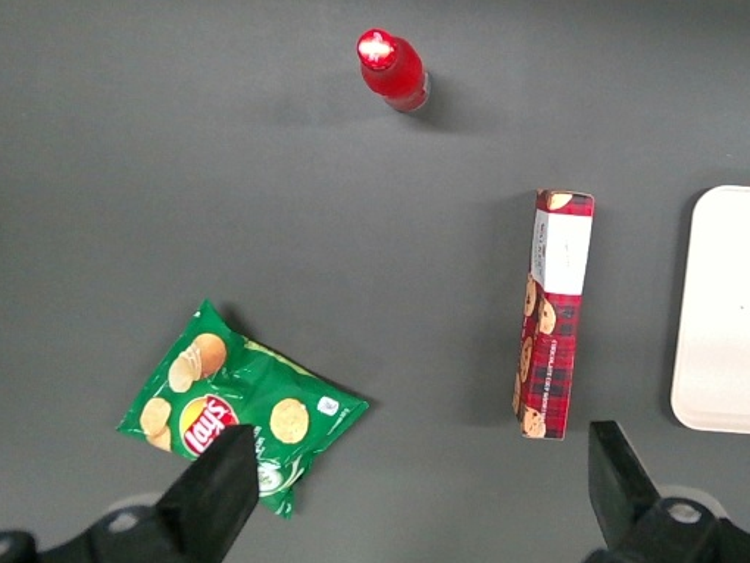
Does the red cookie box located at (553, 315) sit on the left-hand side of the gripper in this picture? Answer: no
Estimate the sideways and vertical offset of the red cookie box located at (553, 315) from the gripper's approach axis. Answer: 0.100 m to the right / 0.074 m down
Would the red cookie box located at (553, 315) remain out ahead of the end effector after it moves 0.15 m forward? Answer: yes
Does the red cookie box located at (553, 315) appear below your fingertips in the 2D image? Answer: no
